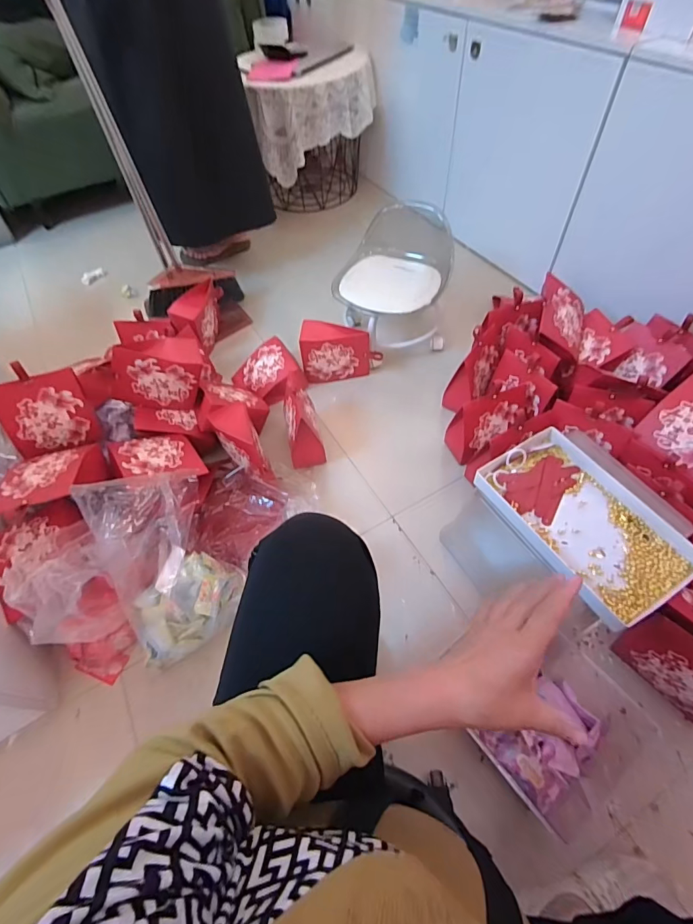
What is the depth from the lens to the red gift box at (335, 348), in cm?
113.2
